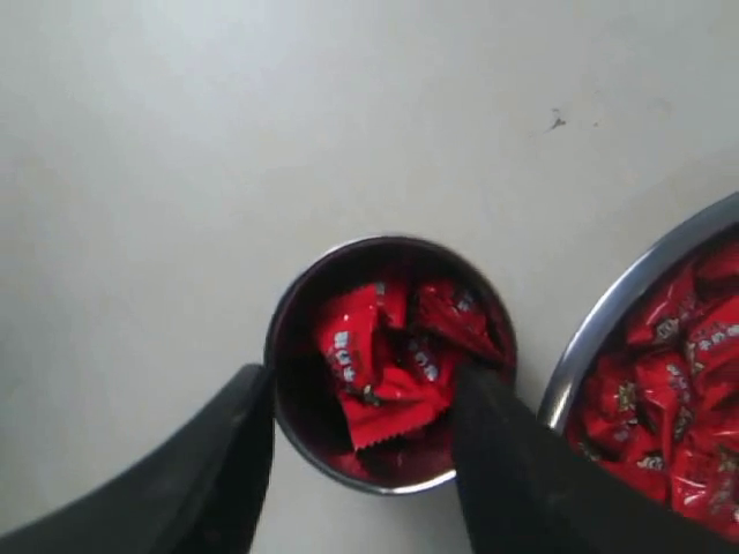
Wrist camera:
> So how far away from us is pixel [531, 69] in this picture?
approx. 9.0 inches
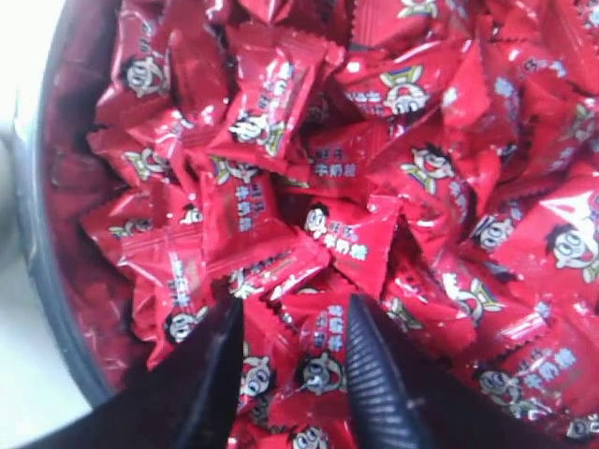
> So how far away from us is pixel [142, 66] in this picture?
approx. 5.6 inches
